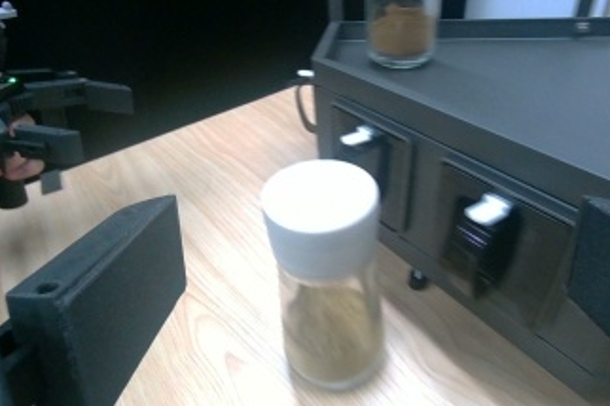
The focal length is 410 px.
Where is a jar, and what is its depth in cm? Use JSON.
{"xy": [324, 268], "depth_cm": 21.8}
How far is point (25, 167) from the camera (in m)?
0.37
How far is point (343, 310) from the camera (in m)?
0.23
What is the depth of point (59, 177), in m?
0.50
